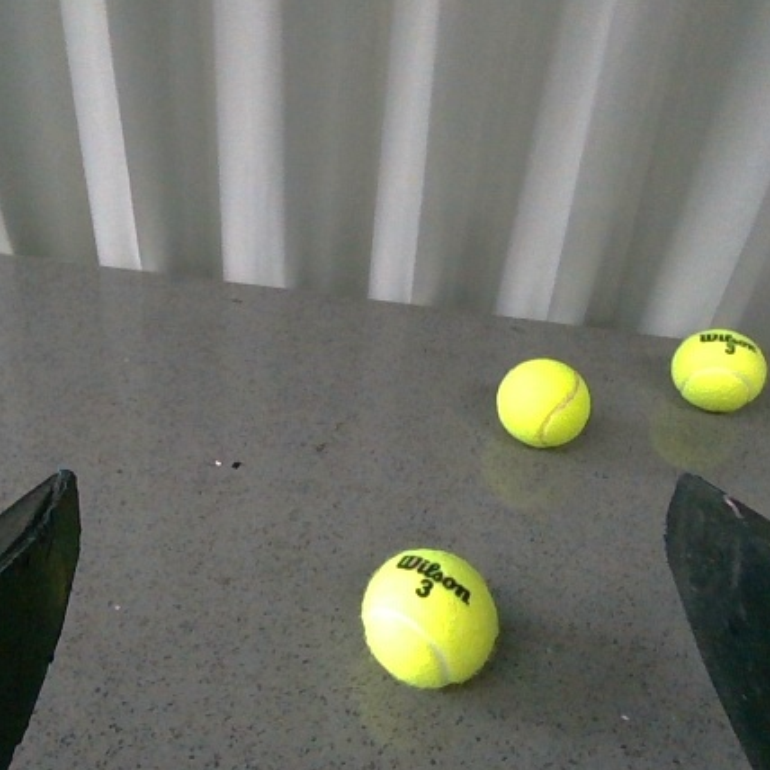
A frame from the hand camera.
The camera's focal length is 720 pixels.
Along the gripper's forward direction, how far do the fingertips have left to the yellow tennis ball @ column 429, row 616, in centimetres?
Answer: 15.6 cm
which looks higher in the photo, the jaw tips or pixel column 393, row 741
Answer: the jaw tips
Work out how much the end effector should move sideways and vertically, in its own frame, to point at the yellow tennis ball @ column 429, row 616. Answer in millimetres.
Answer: 52 mm to the right, then 211 mm down
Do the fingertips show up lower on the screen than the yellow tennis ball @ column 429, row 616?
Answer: no
